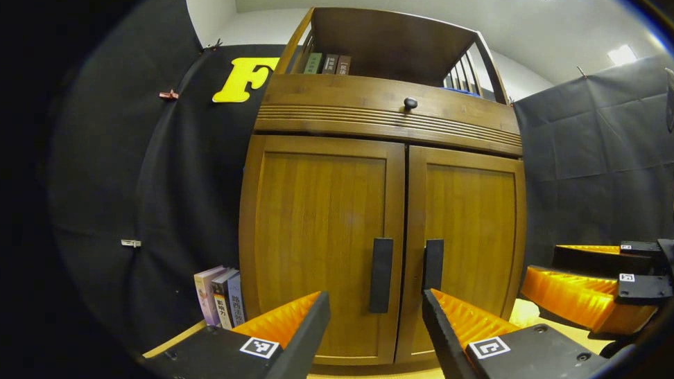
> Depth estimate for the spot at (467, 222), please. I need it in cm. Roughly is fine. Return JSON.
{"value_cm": 36}
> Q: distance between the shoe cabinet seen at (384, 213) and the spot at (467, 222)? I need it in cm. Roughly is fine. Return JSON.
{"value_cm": 17}
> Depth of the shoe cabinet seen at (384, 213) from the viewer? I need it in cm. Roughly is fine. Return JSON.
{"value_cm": 37}
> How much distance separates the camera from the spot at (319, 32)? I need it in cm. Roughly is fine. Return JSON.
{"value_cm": 65}
